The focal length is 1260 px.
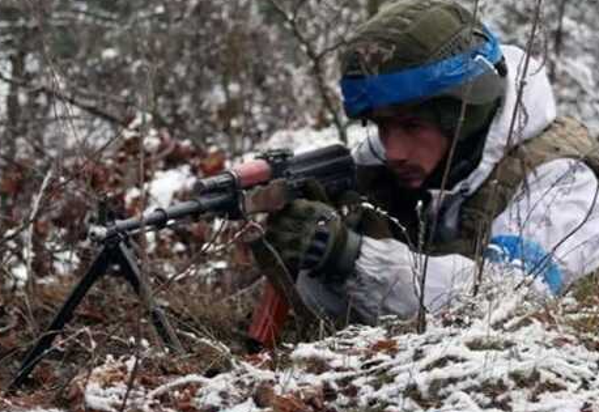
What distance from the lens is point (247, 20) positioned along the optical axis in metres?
8.54

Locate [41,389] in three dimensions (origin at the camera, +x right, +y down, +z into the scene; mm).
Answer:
(-694, 492, 3423)

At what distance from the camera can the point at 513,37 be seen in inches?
396

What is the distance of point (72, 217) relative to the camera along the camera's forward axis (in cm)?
563

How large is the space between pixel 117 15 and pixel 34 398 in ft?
21.1

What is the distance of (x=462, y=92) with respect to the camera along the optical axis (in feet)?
13.7

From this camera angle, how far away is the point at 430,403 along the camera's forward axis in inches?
113

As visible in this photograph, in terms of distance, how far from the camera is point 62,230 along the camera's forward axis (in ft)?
18.5

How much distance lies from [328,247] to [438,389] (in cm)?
116

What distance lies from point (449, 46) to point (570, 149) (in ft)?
1.86

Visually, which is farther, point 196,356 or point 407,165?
point 407,165

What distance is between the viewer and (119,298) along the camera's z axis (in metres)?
4.73

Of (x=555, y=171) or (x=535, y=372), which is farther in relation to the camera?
(x=555, y=171)

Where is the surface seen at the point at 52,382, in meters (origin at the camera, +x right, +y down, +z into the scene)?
(-0.68, 0.49, 3.52)

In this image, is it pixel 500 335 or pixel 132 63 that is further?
pixel 132 63

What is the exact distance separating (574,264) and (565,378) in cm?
120

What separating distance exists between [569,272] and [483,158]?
1.70 ft

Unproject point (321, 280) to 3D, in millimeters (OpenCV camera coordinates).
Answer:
(73, 250, 4244)

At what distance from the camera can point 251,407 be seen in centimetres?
283

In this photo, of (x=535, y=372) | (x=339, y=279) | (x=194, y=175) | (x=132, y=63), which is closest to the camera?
(x=535, y=372)

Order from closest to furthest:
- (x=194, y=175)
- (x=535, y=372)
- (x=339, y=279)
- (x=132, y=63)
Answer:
(x=535, y=372) → (x=339, y=279) → (x=194, y=175) → (x=132, y=63)

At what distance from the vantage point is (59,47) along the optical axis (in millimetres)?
9561

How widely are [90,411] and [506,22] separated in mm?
8060
